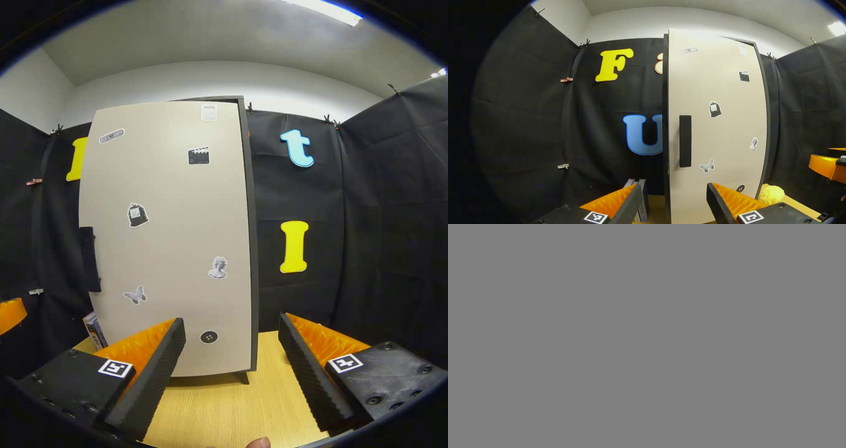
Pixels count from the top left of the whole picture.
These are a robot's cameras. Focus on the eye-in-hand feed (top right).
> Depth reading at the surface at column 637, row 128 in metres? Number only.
0.882
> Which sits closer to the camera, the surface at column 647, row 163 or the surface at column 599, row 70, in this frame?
surface at column 647, row 163
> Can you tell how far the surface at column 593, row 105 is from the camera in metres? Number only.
0.941
